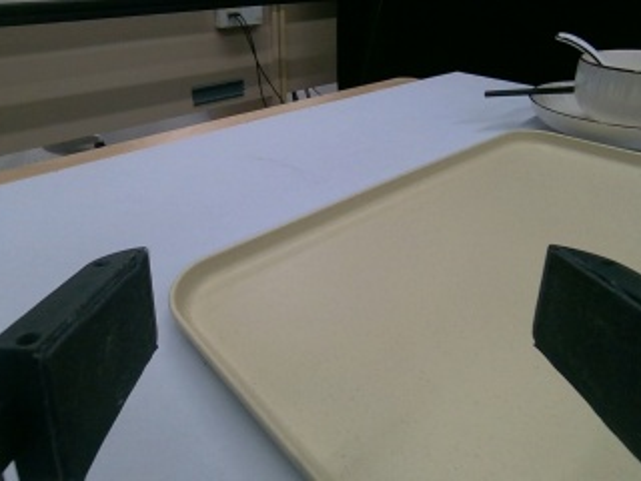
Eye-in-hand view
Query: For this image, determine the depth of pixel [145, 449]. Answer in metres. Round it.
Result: 0.16 m
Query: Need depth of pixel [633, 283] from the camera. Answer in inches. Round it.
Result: 3 in
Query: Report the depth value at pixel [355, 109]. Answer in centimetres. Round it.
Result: 53 cm
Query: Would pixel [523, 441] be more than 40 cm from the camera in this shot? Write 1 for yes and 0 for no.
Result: 0
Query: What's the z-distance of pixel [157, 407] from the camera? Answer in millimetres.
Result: 172 mm
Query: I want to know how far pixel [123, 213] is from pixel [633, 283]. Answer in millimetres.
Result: 303 mm
